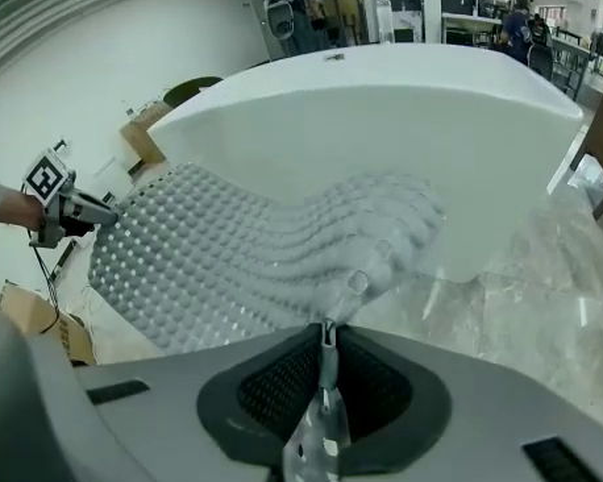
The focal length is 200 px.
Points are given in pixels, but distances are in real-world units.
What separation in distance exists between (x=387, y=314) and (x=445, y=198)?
416 mm

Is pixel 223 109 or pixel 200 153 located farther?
pixel 200 153

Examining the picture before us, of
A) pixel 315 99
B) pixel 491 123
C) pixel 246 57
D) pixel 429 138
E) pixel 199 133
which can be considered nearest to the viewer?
pixel 491 123

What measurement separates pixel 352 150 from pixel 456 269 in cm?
46.6

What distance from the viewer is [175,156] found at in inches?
33.49

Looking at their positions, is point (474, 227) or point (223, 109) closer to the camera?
point (474, 227)

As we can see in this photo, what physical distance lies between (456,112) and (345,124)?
19.5 centimetres

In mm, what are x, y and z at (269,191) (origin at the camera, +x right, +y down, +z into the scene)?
(-115, -171, 679)

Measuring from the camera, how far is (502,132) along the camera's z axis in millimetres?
179

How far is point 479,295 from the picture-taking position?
19.48 inches

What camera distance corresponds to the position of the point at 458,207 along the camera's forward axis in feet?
1.079

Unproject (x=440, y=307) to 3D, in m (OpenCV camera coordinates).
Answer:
(0.440, 0.224, 0.532)

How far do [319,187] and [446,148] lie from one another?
0.330m

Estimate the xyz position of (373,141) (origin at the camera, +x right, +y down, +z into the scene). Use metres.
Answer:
(0.132, -0.188, 0.329)

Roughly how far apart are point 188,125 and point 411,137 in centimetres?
70.2

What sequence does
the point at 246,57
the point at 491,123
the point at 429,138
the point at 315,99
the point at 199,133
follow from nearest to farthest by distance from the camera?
the point at 491,123
the point at 429,138
the point at 315,99
the point at 199,133
the point at 246,57

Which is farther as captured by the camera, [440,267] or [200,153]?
[200,153]

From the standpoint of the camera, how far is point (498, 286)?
47.8 centimetres

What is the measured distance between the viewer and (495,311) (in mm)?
449

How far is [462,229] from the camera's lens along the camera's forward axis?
364 mm

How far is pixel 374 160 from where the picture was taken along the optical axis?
35.9 centimetres

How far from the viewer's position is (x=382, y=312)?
1.960ft

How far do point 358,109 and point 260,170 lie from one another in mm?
385
